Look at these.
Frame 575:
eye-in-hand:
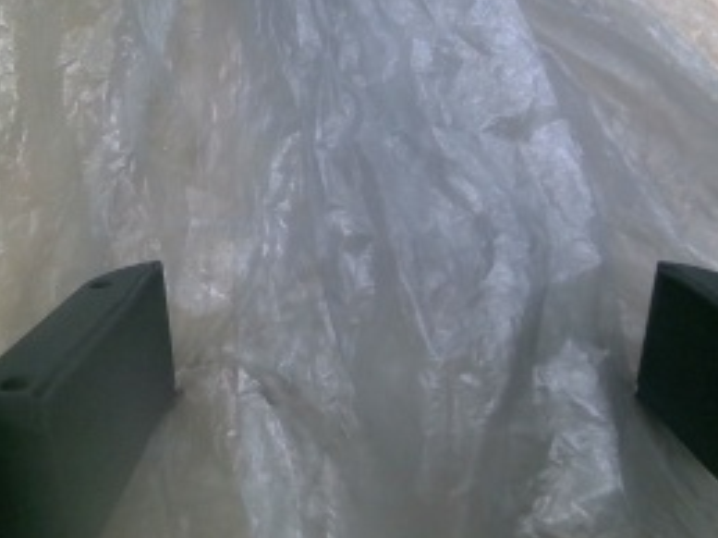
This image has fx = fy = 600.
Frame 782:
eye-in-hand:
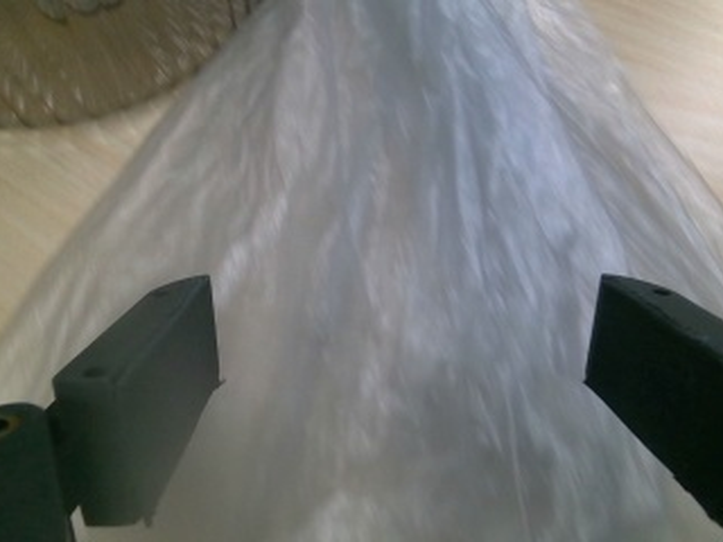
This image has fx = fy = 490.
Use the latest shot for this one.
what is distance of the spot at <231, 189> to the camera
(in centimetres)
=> 16.8 cm
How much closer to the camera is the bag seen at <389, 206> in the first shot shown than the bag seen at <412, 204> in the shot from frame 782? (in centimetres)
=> 5.8 cm
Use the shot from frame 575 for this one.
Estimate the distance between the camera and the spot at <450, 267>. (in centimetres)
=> 10.1 cm
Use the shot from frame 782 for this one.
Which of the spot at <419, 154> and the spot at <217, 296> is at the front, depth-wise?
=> the spot at <217, 296>
